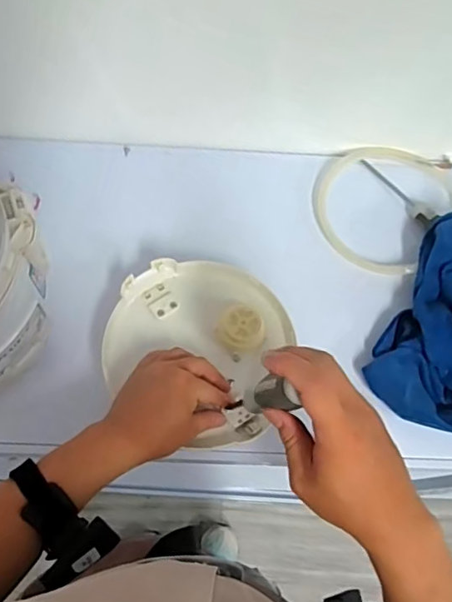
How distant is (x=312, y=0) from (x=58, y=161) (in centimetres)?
36.9

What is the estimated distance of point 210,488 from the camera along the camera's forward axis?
1477mm

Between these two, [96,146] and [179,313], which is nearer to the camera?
[179,313]

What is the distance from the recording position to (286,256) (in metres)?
0.69

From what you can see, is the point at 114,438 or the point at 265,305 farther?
the point at 265,305

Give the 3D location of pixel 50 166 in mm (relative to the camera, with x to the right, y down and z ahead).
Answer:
(-227, -167, 706)

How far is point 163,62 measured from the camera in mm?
731

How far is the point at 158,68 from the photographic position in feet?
2.40

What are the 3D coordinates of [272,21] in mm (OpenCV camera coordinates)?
(54, -341, 726)

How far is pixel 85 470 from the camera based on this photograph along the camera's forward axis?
439 mm

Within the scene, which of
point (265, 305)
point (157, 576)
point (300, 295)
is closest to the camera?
point (157, 576)

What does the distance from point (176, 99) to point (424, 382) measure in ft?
1.57

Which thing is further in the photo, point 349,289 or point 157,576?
point 349,289

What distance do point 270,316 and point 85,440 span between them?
245mm

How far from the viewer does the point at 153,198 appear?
697mm

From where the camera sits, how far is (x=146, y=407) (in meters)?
0.48

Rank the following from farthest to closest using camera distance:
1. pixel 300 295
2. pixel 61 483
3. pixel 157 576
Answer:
1. pixel 300 295
2. pixel 61 483
3. pixel 157 576

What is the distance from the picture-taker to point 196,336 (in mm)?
600

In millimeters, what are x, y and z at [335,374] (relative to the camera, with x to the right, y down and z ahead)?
(74, 53, 372)

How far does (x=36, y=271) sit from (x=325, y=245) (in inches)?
14.22

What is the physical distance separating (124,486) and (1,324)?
1079 mm

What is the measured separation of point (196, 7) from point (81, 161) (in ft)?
0.76

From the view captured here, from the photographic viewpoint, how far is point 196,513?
1.47 metres
